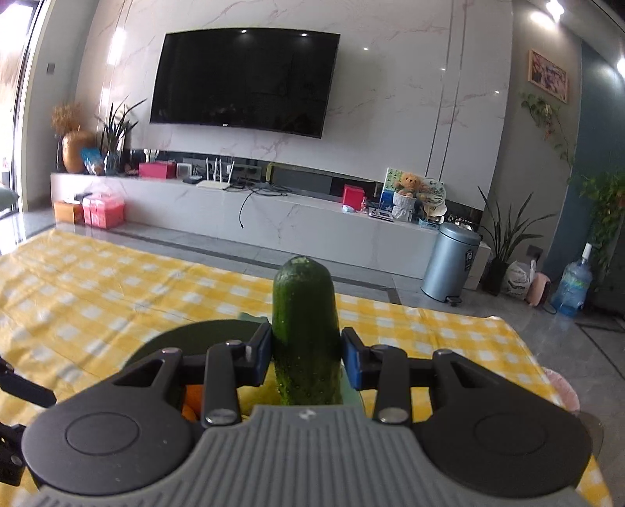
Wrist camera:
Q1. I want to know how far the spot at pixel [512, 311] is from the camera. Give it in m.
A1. 1.525 m

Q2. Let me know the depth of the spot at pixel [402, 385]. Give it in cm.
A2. 7.0 cm

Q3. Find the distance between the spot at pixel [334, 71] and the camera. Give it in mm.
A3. 1546 mm

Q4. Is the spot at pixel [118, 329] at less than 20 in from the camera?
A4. yep

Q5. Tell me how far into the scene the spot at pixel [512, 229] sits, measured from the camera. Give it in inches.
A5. 64.9 in

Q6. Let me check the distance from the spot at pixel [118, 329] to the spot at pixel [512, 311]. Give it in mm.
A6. 1981 mm

